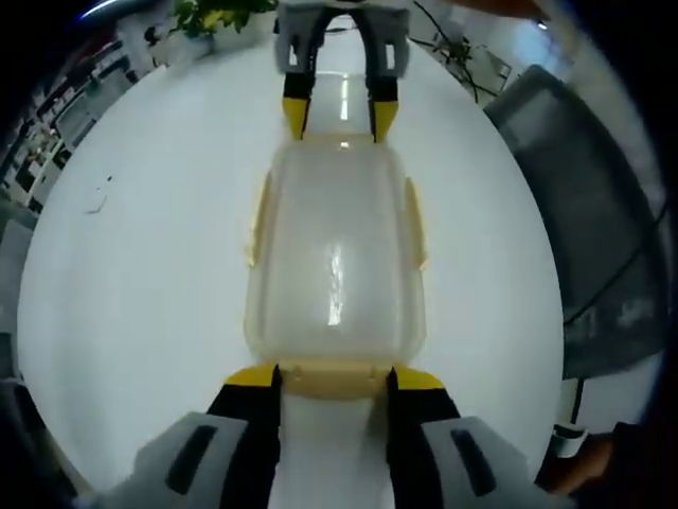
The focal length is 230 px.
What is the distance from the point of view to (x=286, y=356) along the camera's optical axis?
0.384 feet

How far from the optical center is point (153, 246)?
0.15 meters

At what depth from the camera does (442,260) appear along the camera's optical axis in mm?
152

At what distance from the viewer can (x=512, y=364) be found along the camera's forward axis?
0.405 ft

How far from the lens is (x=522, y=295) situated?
14.4cm

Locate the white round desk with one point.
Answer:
(128,276)

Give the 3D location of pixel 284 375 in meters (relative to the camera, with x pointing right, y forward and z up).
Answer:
(-0.027, 0.106, -0.060)

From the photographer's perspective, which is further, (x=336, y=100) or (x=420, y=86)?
(x=420, y=86)

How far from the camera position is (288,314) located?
0.13 m

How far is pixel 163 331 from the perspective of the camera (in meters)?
0.12

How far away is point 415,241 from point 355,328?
7.2 centimetres

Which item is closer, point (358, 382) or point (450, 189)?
point (358, 382)

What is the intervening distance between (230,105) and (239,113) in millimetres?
40

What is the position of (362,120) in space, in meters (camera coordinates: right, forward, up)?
(0.030, 0.208, 0.156)

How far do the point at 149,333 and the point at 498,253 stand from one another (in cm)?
29.4

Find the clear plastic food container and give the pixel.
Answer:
(334,265)

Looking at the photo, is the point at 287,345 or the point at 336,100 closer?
the point at 287,345

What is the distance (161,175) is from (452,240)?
0.29 m

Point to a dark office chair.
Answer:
(577, 244)

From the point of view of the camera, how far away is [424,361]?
0.13m
